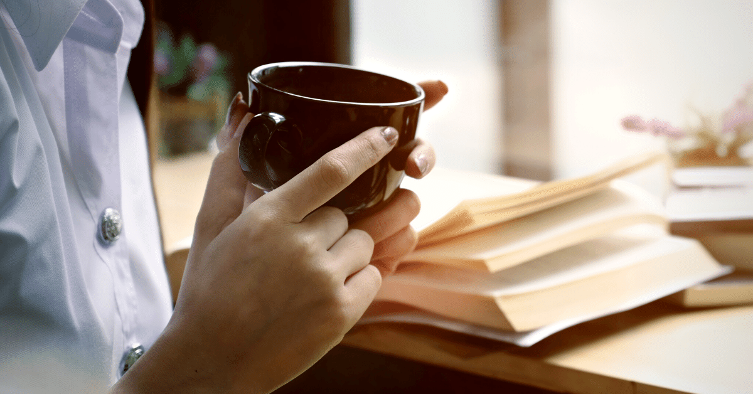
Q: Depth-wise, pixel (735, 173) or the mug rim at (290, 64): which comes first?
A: Of the two, pixel (735, 173) and the mug rim at (290, 64), the one nearest the camera is the mug rim at (290, 64).
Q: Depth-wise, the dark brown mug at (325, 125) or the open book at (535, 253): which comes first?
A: Of the two, the dark brown mug at (325, 125) and the open book at (535, 253), the one nearest the camera is the dark brown mug.
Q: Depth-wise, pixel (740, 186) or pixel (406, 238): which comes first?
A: Of the two, pixel (740, 186) and pixel (406, 238), the one nearest the camera is pixel (406, 238).
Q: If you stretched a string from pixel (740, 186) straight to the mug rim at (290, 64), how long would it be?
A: Between pixel (740, 186) and the mug rim at (290, 64), the distance is 14.1 inches.
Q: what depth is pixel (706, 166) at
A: In camera coordinates, pixel (706, 166) has a depth of 21.9 inches.
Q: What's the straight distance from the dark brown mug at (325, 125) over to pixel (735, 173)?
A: Straight-line distance, the dark brown mug at (325, 125) to pixel (735, 173): 14.5 inches.
